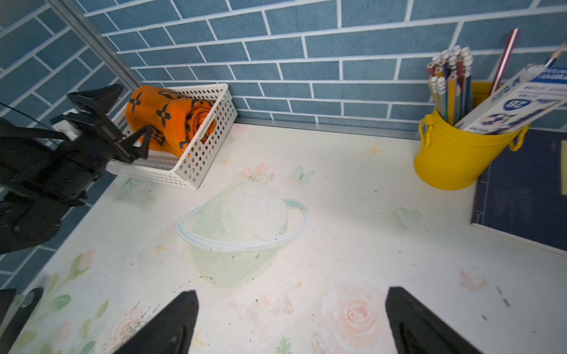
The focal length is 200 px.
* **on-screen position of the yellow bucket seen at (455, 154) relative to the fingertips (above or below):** above
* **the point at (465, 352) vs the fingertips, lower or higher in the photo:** lower
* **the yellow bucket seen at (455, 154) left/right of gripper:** right
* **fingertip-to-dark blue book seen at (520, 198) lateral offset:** right by 33.4 cm
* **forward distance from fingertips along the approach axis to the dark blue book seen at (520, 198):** 18.4 cm
